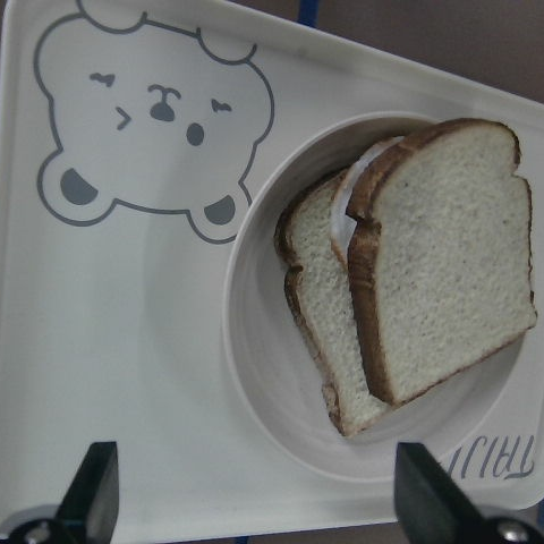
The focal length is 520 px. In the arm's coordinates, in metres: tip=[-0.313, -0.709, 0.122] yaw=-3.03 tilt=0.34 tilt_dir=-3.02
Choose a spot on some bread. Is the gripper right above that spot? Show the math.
Bread: pixel (440, 254)
Where the gripper would land: (159, 363)
Gap right in the image ≈ 0.135 m
Gap up in the image ≈ 0.056 m
Image right, in the arm's axes = (cos(yaw), sin(yaw)) = (cos(-3.03), sin(-3.03)) = (-0.994, -0.111)
Image up, in the arm's axes = (-sin(yaw), cos(yaw)) = (0.111, -0.994)
Move = gap right × image right + gap up × image up = 0.135 × (-0.994, -0.111) + 0.056 × (0.111, -0.994) = (-0.128, -0.071) m
Target = tip + move = (-0.313, -0.709) + (-0.128, -0.071) = (-0.441, -0.780) m
Length of the move = √((-0.128)² + (-0.071)²) = 0.146 m
Lined up (within 0.02 m)? 0.146 ≥ 0.02, so no
